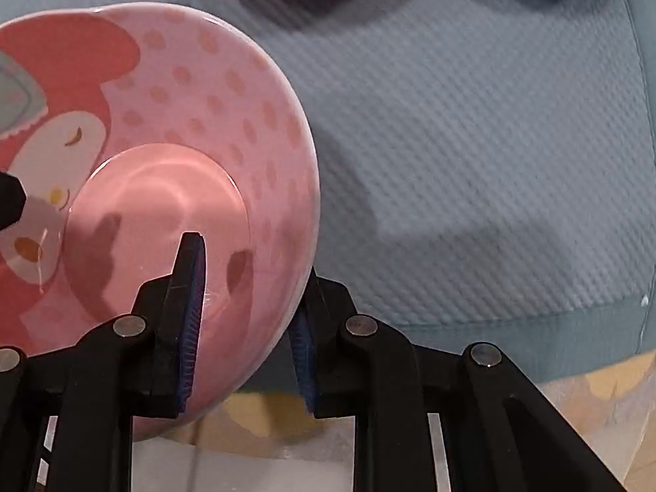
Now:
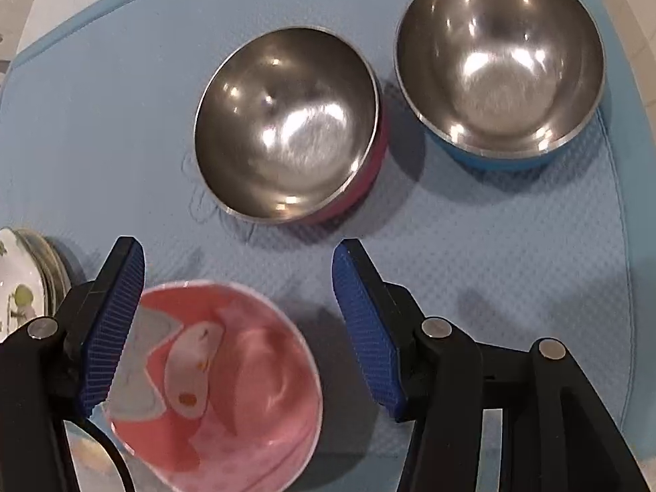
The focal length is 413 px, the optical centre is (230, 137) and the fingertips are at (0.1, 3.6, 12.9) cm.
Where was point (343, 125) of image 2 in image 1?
out of view
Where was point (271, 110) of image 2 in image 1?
out of view
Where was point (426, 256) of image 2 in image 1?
[445, 57]
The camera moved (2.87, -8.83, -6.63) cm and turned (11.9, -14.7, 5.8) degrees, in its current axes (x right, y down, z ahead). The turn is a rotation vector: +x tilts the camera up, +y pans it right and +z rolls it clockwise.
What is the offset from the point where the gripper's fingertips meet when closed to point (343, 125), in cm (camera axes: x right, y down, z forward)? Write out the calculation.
In image 1: out of view, so can't triangulate
Estimated depth: about 24.9 cm
Right of the camera: about 7.0 cm
Down from the camera: about -0.8 cm
From the fingertips = (right, down, depth) - fingertips = (7.0, -0.8, 24.9) - (0.1, 3.6, 12.9) = (6.9, -4.4, 12.0) cm
Would the fingertips close on that exact spot? no
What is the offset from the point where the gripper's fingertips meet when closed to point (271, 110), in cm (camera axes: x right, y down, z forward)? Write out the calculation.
In image 1: out of view, so can't triangulate
Estimated depth: about 26.4 cm
Right of the camera = (x - centre x) * depth / focal length = (271 - 230) * 26.4 / 413 = 2.6 cm
Down from the camera = (y - centre y) * depth / focal length = (110 - 137) * 26.4 / 413 = -1.7 cm
From the fingertips = (right, down, depth) - fingertips = (2.6, -1.7, 26.4) - (0.1, 3.6, 12.9) = (2.5, -5.3, 13.5) cm
Would the fingertips close on that exact spot? no
